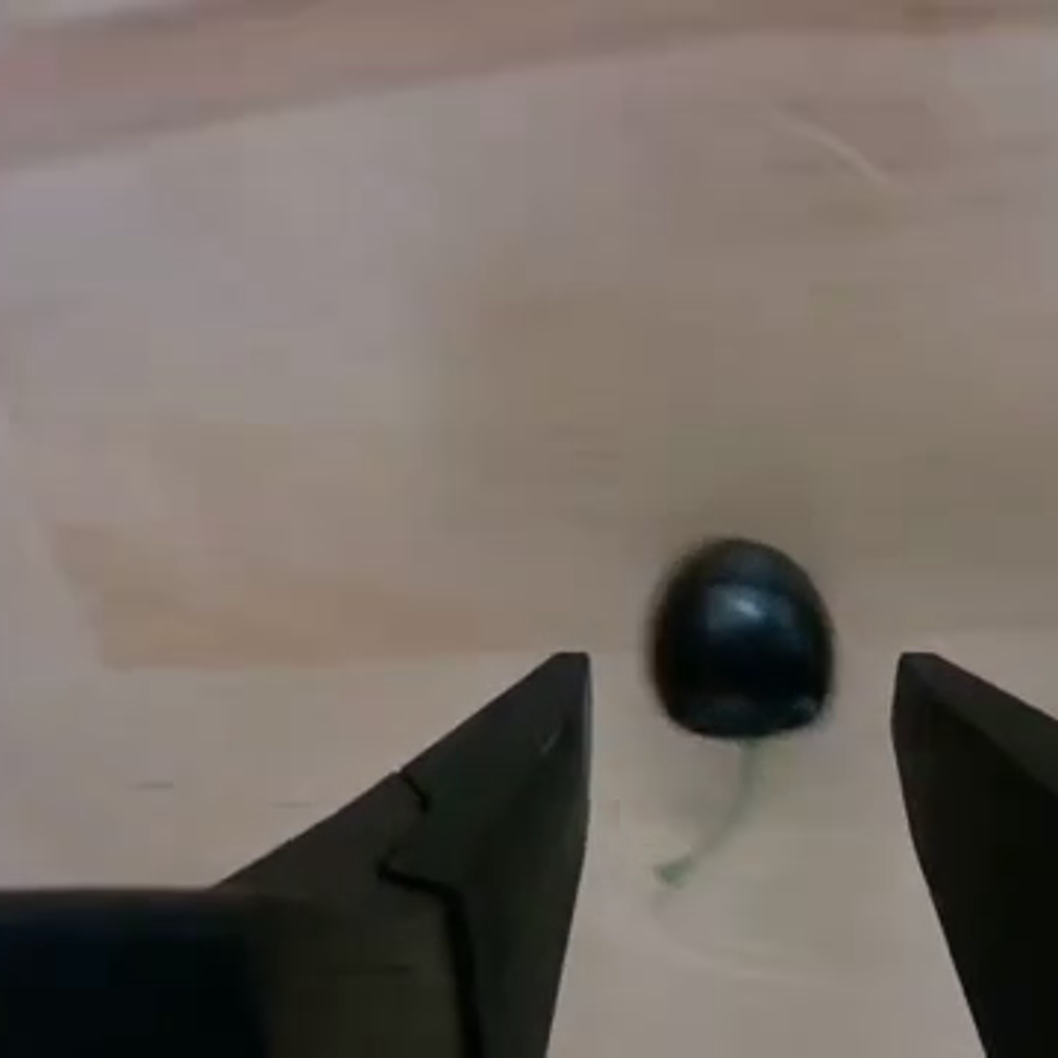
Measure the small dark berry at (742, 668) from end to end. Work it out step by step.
Physical size: about 2.6 cm
Edge pixels: (742, 539), (742, 739)
Apparent size = 739 - 539 = 200 px
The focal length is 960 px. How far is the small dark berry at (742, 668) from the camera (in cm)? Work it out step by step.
Distance = focal length * physical size / apparent size = 960 * 2.6 / 200 = 12.5 cm
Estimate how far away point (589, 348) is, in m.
0.126
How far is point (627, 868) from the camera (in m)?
0.163
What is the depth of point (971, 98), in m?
0.108
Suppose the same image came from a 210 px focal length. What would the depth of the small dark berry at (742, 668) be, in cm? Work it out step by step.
Distance = focal length * physical size / apparent size = 210 * 2.6 / 200 = 2.7 cm
